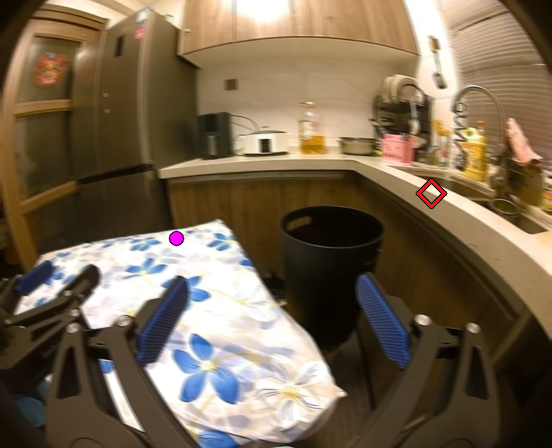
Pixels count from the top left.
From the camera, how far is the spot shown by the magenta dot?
roughly 564mm
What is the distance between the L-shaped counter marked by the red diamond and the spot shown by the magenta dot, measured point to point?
roughly 643mm
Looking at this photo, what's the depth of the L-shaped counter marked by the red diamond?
roughly 318mm
